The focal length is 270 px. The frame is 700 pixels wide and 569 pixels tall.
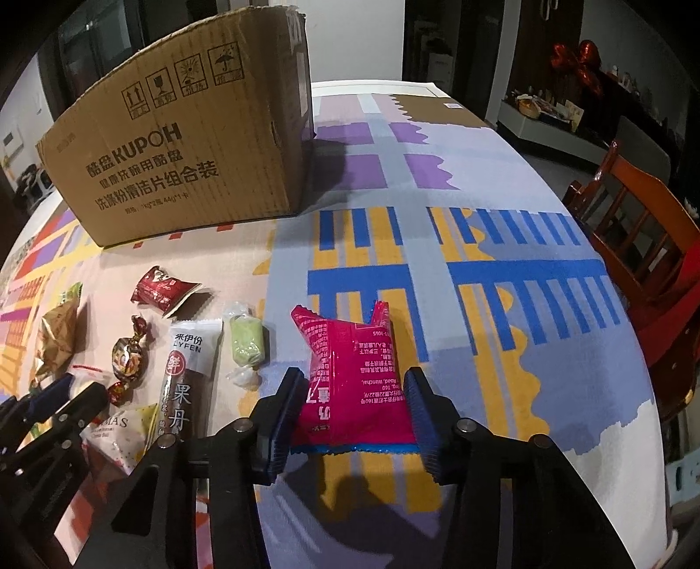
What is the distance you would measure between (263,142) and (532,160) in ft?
7.972

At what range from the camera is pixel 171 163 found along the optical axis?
0.131m

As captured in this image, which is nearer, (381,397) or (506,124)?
(381,397)

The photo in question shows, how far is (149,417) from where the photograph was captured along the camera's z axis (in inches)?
4.06

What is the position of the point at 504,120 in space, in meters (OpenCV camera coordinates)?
(1.258, -1.517, 1.619)

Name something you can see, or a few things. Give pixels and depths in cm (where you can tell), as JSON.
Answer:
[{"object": "green candy", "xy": [247, 344], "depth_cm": 13.0}, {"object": "pink snack pouch", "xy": [352, 377], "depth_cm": 10.1}, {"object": "wooden chair", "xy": [635, 245]}]

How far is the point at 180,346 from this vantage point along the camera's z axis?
12.0 cm

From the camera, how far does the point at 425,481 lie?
0.332 feet

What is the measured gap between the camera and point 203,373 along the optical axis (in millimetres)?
123

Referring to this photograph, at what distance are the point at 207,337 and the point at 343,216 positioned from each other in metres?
0.123

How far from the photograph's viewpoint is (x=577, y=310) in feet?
0.469

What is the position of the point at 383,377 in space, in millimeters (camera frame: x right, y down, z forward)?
(11, 30, 103)

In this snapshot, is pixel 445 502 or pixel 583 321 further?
pixel 583 321

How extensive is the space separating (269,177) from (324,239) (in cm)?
5.6

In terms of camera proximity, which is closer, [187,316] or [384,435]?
[384,435]

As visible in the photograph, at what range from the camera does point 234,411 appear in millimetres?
120

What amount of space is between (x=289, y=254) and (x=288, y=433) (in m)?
0.121

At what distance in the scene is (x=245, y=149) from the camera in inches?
5.28
